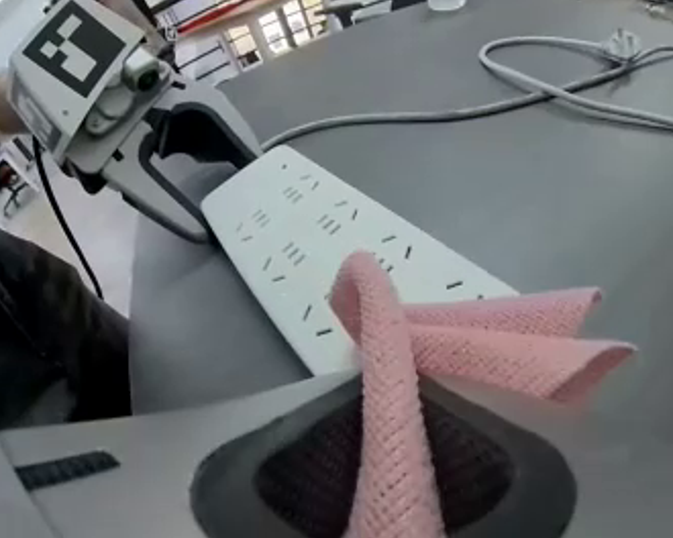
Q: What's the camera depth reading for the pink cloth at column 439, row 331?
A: Approx. 11.7 centimeters.
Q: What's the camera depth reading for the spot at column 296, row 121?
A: Approx. 32.2 centimeters.
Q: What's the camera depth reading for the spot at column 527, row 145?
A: Approx. 19.3 centimeters.
